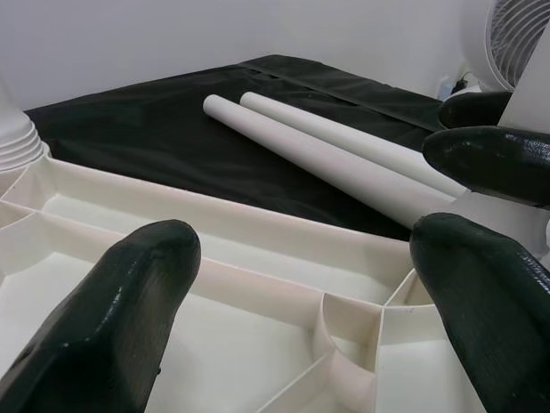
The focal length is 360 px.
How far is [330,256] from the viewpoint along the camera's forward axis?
0.249 metres

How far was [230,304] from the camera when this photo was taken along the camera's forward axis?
0.750 feet

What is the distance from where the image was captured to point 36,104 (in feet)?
1.334

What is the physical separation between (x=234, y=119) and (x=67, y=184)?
20.2cm

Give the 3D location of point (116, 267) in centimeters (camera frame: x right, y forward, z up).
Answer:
(-3.0, 6.9, -1.2)

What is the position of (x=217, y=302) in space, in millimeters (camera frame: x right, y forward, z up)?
(-37, 232, -62)

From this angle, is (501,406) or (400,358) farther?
(400,358)

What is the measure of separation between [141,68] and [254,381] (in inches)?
17.86

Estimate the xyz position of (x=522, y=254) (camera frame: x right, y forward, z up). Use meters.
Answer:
(0.049, 0.070, -0.009)

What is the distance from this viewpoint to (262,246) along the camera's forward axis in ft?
0.846

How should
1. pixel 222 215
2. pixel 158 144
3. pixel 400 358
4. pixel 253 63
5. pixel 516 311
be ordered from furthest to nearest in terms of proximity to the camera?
pixel 253 63
pixel 158 144
pixel 222 215
pixel 400 358
pixel 516 311

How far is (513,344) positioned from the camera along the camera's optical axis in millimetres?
63

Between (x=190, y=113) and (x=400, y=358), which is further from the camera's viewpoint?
(x=190, y=113)

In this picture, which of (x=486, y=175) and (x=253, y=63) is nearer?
(x=486, y=175)

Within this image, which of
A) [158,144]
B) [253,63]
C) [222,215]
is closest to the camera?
[222,215]

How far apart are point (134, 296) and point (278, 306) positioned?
16.1cm

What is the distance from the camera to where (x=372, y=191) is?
29.8 centimetres

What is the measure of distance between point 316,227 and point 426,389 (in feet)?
0.366

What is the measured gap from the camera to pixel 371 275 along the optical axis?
243 mm

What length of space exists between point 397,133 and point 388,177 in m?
0.187

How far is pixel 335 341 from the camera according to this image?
0.206m

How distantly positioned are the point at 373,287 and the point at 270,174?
17.6 cm

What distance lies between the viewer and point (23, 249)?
0.777 feet
